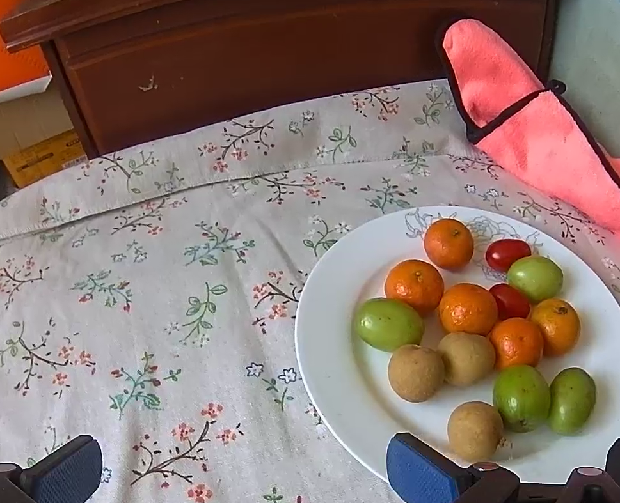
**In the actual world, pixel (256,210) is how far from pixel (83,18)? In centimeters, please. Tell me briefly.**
Close to 20.1 cm.

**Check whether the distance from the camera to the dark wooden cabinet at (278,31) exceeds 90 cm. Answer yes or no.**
No.

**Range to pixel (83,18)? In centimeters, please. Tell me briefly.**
Estimated at 29.7 cm.

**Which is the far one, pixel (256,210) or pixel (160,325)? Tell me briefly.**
It would be pixel (256,210).

